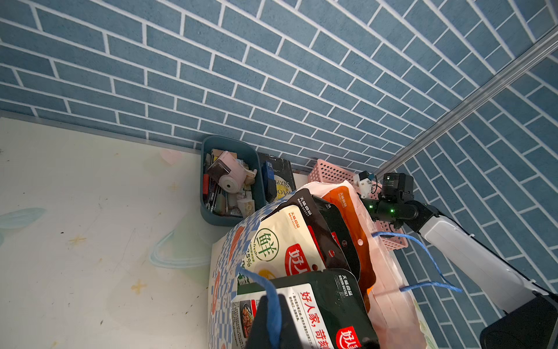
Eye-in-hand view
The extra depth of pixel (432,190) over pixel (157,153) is 7.5in.
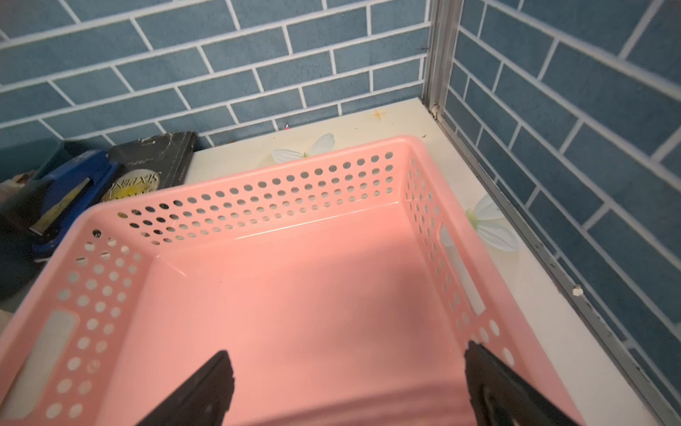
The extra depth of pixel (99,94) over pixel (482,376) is 11.3in.
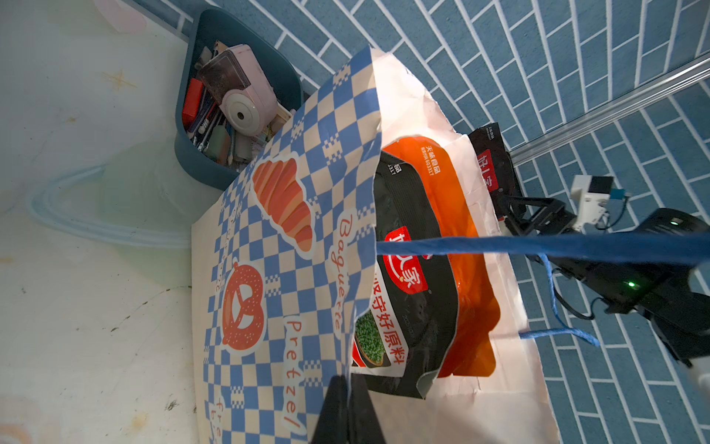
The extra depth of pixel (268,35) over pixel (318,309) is 11.0in.
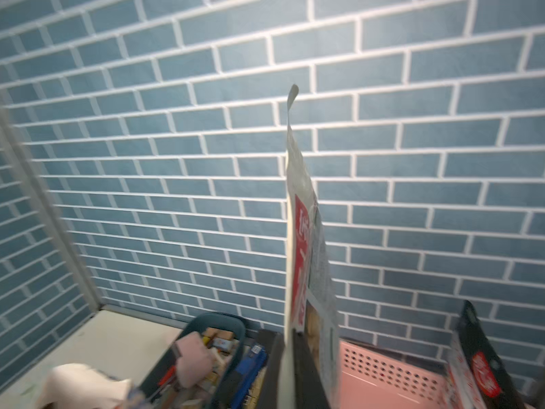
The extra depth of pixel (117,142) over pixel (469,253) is 6.8in.
